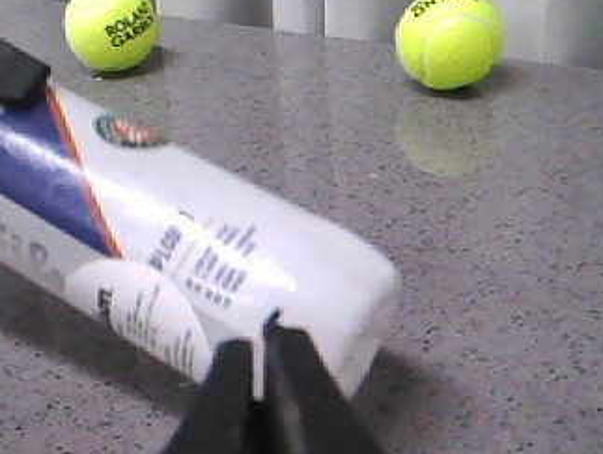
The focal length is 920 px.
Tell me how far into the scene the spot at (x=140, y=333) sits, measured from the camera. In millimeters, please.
317 millimeters
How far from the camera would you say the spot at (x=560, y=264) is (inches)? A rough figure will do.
17 inches
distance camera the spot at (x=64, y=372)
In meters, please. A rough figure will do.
0.39 meters
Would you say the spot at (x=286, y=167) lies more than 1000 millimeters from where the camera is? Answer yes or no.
No
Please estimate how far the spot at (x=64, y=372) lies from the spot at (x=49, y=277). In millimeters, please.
73 millimeters
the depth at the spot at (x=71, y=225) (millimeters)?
318 millimeters
